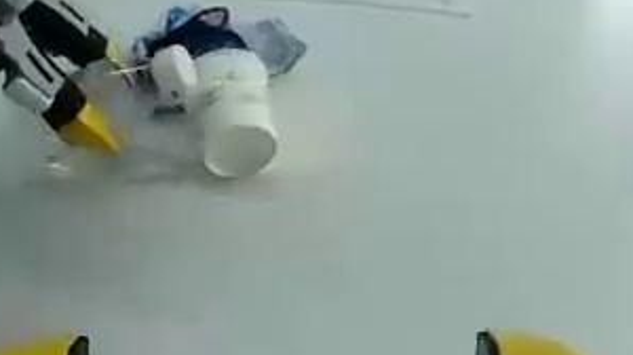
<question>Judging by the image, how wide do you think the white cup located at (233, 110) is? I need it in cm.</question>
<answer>5.2</answer>
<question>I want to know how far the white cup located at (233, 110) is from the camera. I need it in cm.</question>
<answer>30.3</answer>
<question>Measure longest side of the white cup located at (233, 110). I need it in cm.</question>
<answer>9.7</answer>
